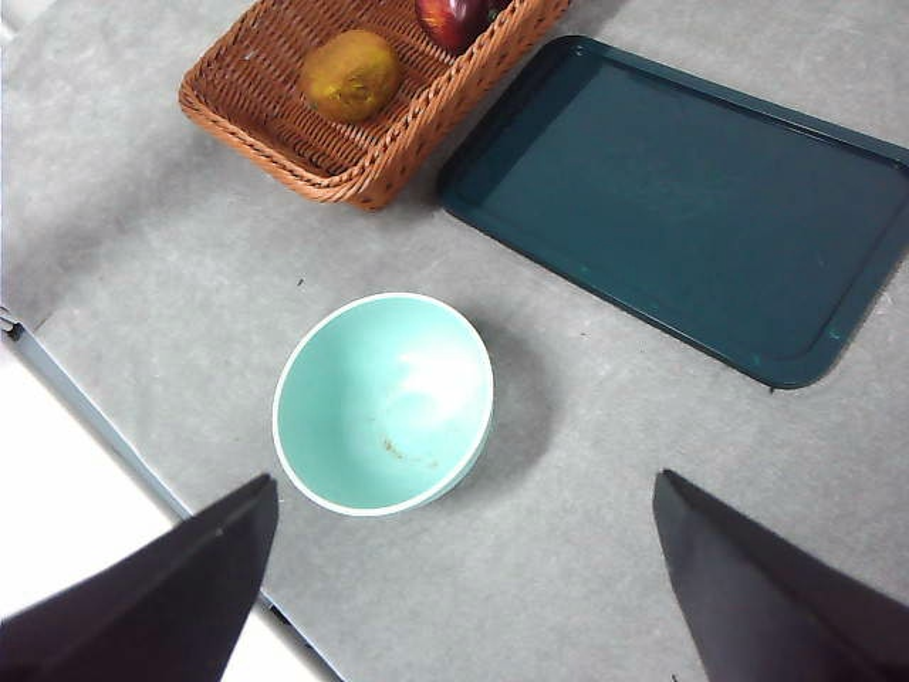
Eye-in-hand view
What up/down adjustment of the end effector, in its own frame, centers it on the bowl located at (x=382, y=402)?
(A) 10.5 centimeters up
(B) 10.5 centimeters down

(B) 10.5 centimeters down

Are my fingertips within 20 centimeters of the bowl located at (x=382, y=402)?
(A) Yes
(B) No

(B) No

